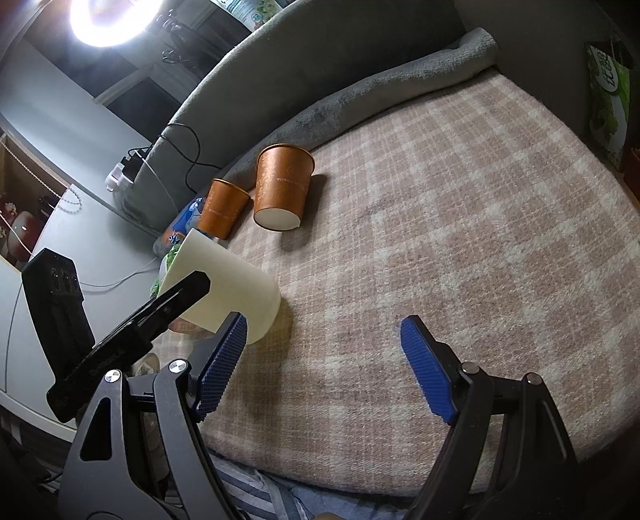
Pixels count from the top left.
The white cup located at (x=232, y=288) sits 0.181 m from the camera.
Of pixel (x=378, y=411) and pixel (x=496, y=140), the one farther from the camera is pixel (x=496, y=140).
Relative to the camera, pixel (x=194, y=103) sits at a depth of 0.315 m.
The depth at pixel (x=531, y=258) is 0.116 m.
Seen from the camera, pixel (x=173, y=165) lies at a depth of 0.421 m.
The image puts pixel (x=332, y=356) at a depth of 0.177 m.
